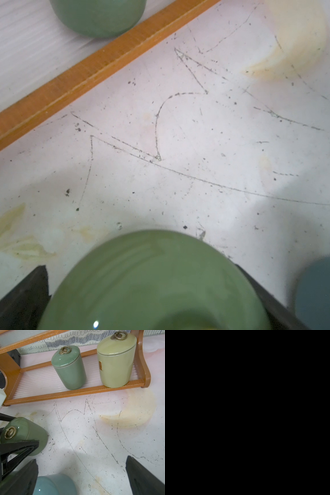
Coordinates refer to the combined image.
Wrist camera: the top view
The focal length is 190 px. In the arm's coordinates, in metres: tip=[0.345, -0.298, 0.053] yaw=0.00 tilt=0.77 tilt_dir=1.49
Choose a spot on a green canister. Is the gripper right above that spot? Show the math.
Green canister: at (148, 286)
Spot straight below the gripper: (137, 276)
Error right in the image ≈ 0.000 m
Error up in the image ≈ 0.007 m (measured parallel to the ground, though from here the point appears below the landing spot)
Image right, in the arm's axes = (cos(yaw), sin(yaw)) = (cos(0.00), sin(0.00)) = (1.000, 0.000)
Image up, in the arm's axes = (-sin(yaw), cos(yaw)) = (0.000, 1.000)
Move = error right * image right + error up * image up = 0.000 * (1.000, 0.000) + 0.007 * (0.000, 1.000) = (0.000, 0.007) m
New position = tip + move = (0.345, -0.298) + (0.000, 0.007) = (0.345, -0.291) m
Distance to move = sqrt(0.000^2 + 0.007^2) = 0.007 m
Lined up (within 0.02 m)? 0.007 < 0.02, so yes
